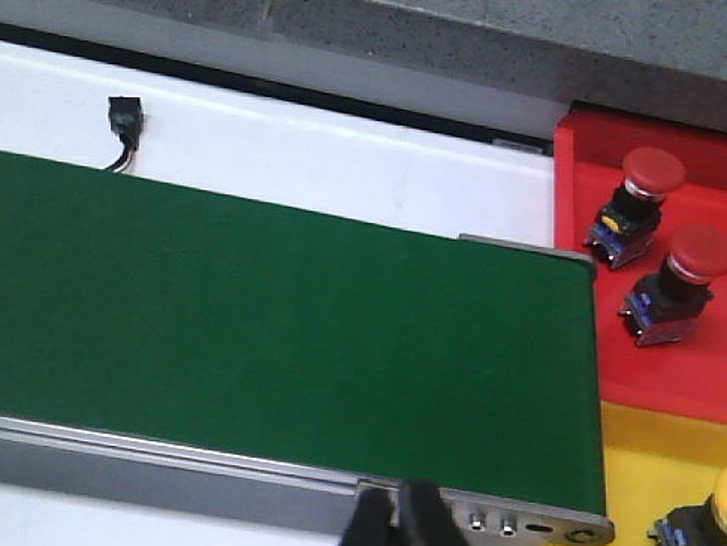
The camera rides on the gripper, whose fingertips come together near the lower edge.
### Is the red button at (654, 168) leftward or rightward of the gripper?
That's right.

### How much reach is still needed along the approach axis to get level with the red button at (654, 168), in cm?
36 centimeters from the fingertips.

